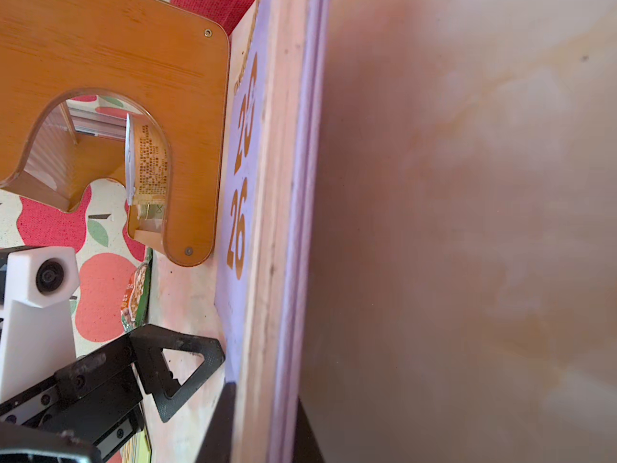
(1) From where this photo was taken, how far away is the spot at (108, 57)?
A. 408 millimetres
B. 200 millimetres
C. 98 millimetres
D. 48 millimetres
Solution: B.
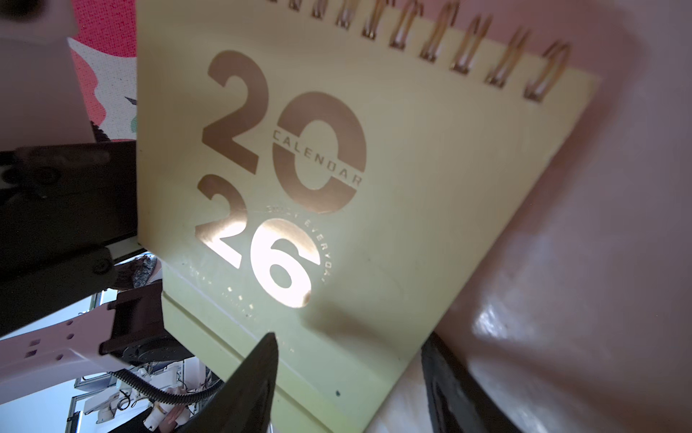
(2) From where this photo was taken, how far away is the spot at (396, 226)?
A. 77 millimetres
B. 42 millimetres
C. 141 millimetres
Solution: A.
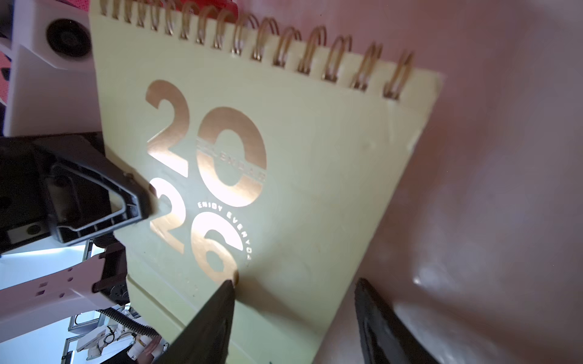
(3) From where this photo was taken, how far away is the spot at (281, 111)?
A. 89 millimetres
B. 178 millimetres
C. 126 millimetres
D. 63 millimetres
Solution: D.
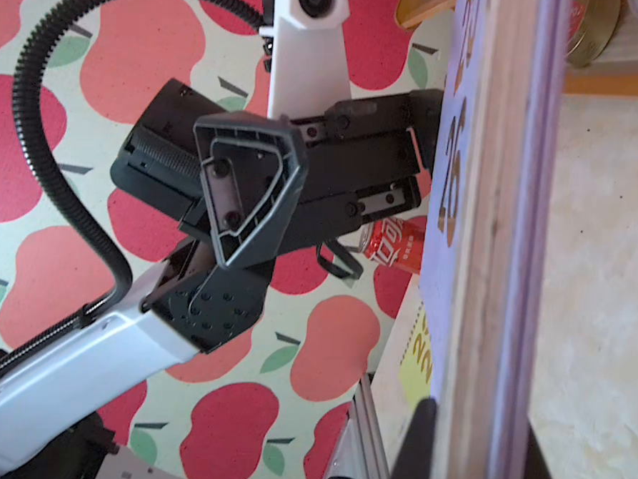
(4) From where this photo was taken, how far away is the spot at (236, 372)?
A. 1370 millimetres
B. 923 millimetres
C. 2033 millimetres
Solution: B.
